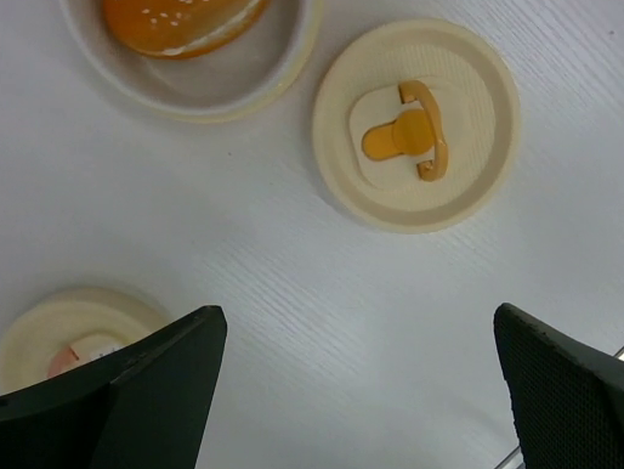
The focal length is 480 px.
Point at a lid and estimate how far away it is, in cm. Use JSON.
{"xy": [417, 119], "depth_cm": 25.4}
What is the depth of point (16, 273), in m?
0.291
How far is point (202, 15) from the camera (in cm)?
20.4
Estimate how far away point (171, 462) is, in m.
0.108
